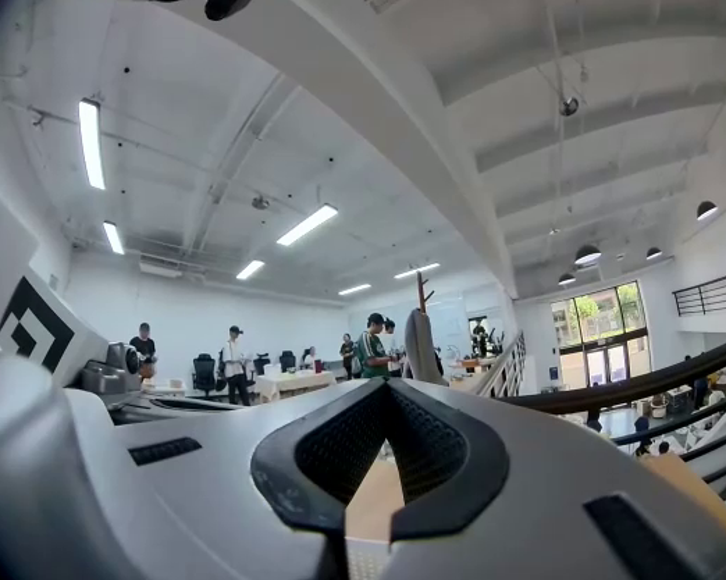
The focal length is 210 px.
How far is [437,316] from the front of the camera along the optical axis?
5.587 metres

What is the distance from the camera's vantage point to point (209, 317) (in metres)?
4.909

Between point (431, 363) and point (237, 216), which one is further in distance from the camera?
point (237, 216)

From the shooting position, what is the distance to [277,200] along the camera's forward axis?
121.33 inches

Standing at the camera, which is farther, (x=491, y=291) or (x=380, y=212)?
(x=491, y=291)

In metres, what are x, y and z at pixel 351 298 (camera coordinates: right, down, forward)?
(-0.377, 0.267, 6.650)

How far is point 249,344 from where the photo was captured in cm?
539.0

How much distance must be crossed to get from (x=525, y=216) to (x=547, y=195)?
0.686m

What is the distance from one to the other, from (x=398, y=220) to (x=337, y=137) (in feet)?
7.381

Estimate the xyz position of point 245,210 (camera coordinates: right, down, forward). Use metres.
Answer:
(-2.141, -1.388, 3.418)

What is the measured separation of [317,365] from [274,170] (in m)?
3.418

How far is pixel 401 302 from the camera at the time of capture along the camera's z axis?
5849 millimetres

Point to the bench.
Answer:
(374, 494)

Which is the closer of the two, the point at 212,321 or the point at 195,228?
the point at 195,228

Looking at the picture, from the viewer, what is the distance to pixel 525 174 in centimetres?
261.7

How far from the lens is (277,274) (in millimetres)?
6021

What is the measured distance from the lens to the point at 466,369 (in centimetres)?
299.5

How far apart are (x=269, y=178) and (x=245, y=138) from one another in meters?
0.920
